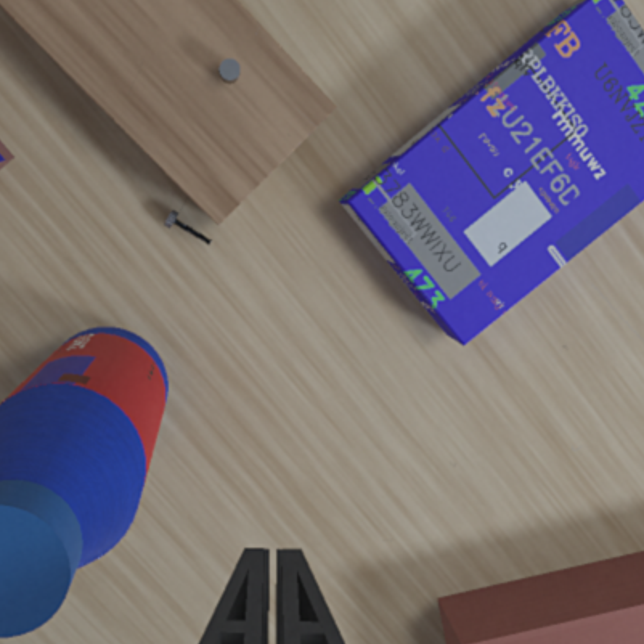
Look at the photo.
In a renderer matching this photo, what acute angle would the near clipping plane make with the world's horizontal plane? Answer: 13 degrees
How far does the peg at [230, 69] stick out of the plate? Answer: 9 mm
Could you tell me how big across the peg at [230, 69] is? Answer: 7 mm
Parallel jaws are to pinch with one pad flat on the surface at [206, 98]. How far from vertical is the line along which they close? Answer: 0 degrees
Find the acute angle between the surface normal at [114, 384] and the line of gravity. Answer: 90 degrees
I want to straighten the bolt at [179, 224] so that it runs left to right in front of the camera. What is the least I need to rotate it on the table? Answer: 32 degrees
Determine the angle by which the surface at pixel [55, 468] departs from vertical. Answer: 22 degrees
